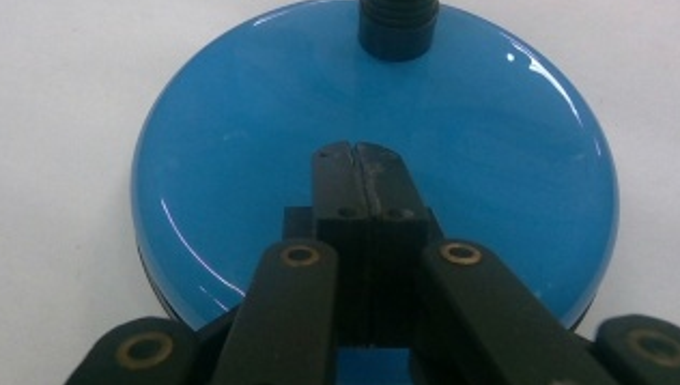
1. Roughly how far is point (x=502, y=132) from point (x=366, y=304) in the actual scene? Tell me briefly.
Close to 7.7cm.
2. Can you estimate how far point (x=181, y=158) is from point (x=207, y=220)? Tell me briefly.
About 2.2cm.
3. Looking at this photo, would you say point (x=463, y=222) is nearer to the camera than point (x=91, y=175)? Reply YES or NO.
YES
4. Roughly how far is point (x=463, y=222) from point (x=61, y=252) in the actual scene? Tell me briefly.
Best guess: 11.7cm.
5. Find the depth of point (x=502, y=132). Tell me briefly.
That's 13.6cm.
